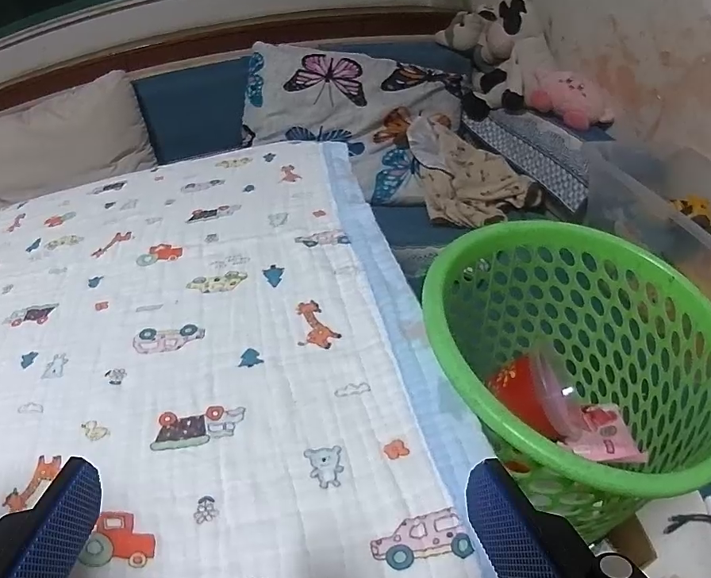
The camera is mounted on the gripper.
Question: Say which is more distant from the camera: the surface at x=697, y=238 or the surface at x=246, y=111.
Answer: The surface at x=246, y=111

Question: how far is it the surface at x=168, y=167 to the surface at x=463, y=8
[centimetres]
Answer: 150.0 cm

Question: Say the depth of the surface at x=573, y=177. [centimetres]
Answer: 96.3 cm

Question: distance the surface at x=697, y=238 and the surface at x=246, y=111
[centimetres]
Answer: 109.5 cm

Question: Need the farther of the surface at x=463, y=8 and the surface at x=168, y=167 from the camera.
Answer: The surface at x=463, y=8

